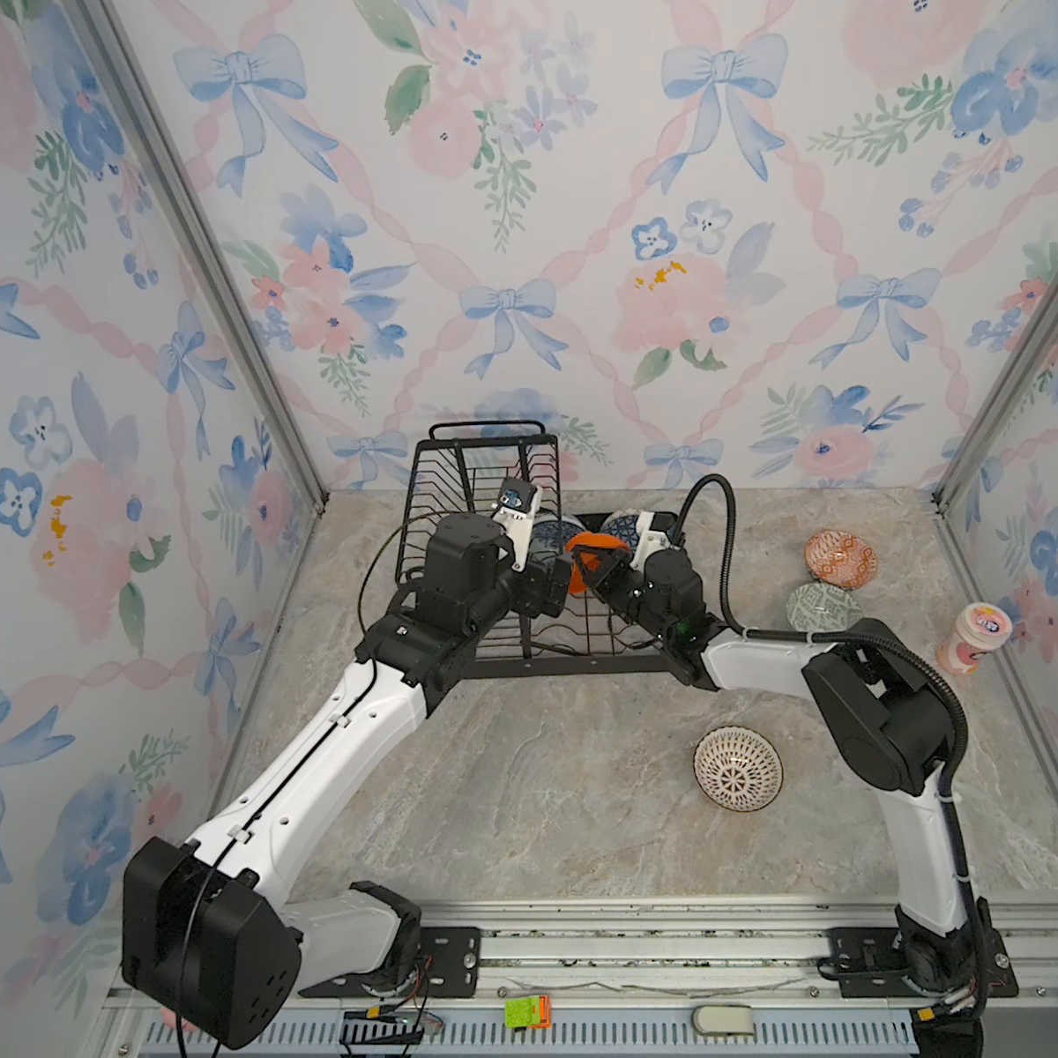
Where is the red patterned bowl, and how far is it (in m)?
(840, 558), 1.114 m
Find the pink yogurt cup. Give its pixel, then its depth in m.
(979, 627), 0.918 m
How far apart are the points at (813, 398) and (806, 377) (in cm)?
4.5
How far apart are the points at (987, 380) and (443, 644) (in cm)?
98.7
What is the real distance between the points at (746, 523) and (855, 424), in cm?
25.1
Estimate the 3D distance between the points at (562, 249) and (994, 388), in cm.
72.5
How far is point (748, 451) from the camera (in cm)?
119.7
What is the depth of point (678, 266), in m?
0.934
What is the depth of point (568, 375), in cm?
107.1
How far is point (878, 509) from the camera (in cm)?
120.3
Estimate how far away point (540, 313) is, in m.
0.990
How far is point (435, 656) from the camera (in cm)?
53.8
